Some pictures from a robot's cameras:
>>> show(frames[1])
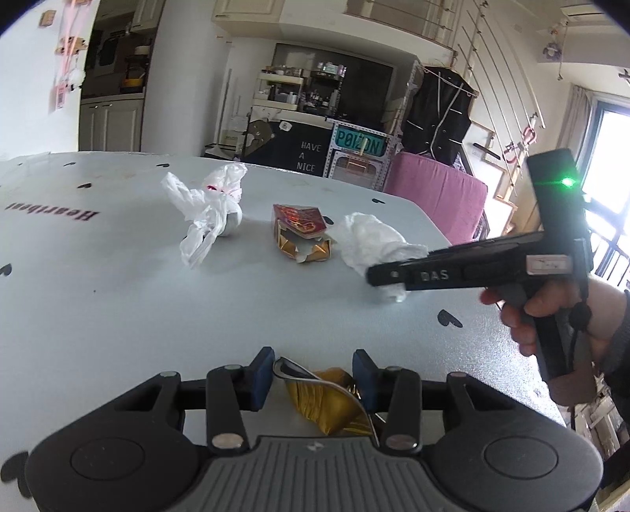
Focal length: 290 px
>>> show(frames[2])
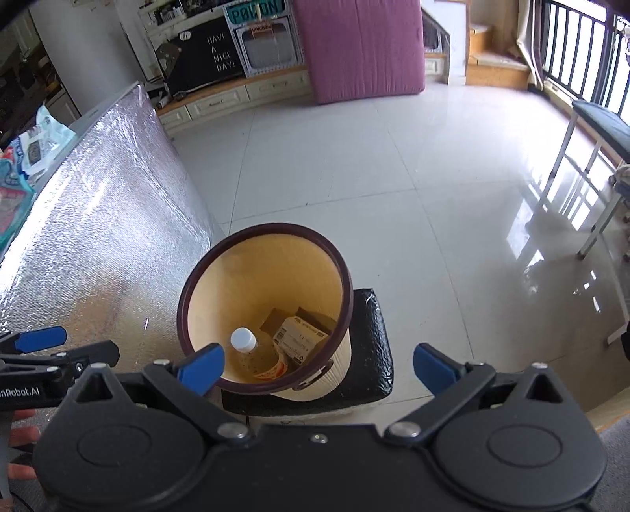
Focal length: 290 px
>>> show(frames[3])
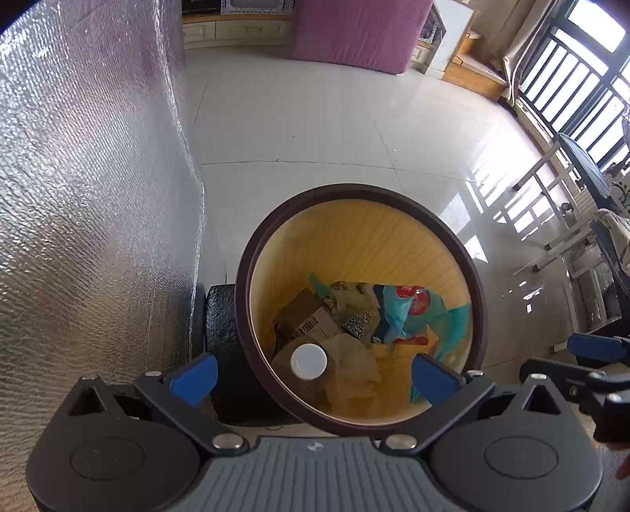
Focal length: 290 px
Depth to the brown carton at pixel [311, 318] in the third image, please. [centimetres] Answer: About 40.8 centimeters
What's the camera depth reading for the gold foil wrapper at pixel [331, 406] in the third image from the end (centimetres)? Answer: About 12.4 centimeters
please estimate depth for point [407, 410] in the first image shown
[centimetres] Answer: About 7.3 centimeters
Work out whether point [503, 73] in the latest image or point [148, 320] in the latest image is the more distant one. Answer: Point [503, 73] in the latest image
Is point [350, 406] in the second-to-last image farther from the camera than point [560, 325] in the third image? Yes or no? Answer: No
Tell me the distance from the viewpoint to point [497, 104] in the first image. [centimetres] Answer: About 152.0 centimeters
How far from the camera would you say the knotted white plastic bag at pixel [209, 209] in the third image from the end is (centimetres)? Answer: About 22.7 centimeters
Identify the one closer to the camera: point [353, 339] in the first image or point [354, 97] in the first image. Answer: Point [353, 339] in the first image
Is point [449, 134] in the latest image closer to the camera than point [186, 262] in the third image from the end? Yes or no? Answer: No
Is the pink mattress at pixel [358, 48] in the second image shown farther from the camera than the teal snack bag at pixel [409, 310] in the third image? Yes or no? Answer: Yes
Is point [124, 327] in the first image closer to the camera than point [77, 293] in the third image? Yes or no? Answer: No
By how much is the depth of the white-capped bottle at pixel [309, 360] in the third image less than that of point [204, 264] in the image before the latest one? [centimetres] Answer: 16.4 centimeters
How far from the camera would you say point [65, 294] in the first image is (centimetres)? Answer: About 16.3 centimeters
